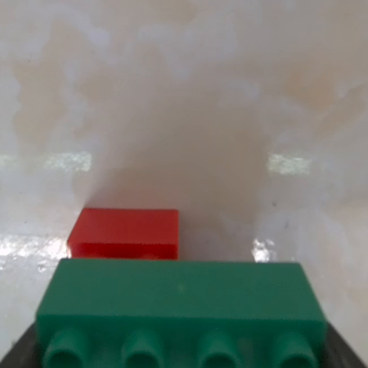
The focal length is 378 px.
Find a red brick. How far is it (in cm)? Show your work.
Pixel: (122, 233)
Edges: (71, 232), (178, 234)
Span in the image = sqrt((178 - 71)**2 + (234 - 232)**2) = 107 px
Real span ~ 3.1 cm
Distance = focal length * real span / span in the image = 378 * 3.1 / 107 = 11.0 cm
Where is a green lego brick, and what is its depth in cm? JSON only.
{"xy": [179, 336], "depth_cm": 7.9}
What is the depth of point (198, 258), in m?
0.13
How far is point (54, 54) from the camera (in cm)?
11.3
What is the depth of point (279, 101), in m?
0.12
